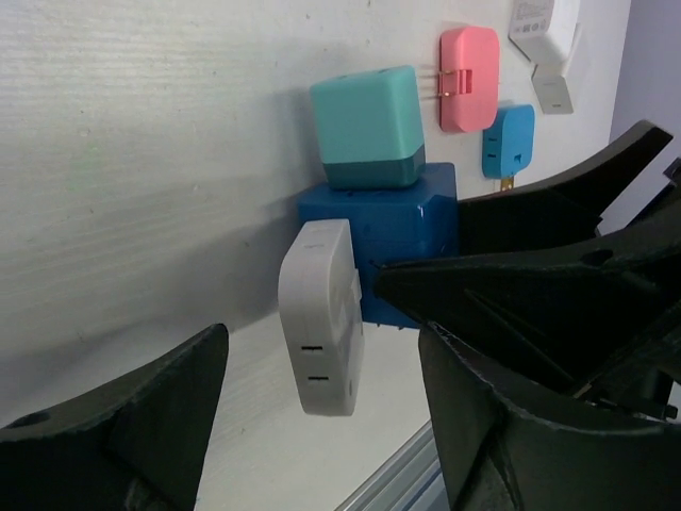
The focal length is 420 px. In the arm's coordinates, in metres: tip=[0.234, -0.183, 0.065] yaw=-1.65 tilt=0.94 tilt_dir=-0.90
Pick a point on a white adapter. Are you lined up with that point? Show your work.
White adapter: pixel (320, 293)
Where the gripper would land, going straight down: (324, 327)
Gap right in the image ~ -0.008 m
Gap up in the image ~ 0.016 m
Image right, in the arm's axes = (cos(yaw), sin(yaw)) = (cos(-1.65), sin(-1.65)) = (-0.079, -0.997)
Image up, in the arm's axes = (-sin(yaw), cos(yaw)) = (0.997, -0.079)
Move = gap right * image right + gap up * image up = -0.008 * (-0.079, -0.997) + 0.016 * (0.997, -0.079) = (0.017, 0.007) m
Target = tip + move = (0.234, -0.183) + (0.017, 0.007) = (0.251, -0.176) m
Length of the move = sqrt(0.017**2 + 0.007**2) = 0.018 m
Lined up (within 0.02 m)? 0.018 < 0.02, so yes
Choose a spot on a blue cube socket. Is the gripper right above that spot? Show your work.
Blue cube socket: pixel (509, 138)
Where the gripper would land, going straight down: (324, 327)
Gap right in the image ~ 0.239 m
Gap up in the image ~ 0.070 m
Image right, in the arm's axes = (cos(yaw), sin(yaw)) = (cos(-1.65), sin(-1.65)) = (-0.079, -0.997)
Image up, in the arm's axes = (-sin(yaw), cos(yaw)) = (0.997, -0.079)
Move = gap right * image right + gap up * image up = 0.239 * (-0.079, -0.997) + 0.070 * (0.997, -0.079) = (0.051, -0.244) m
Target = tip + move = (0.234, -0.183) + (0.051, -0.244) = (0.285, -0.427) m
Length of the move = sqrt(0.051**2 + (-0.244)**2) = 0.249 m
Lined up (within 0.02 m)? 0.249 >= 0.02, so no
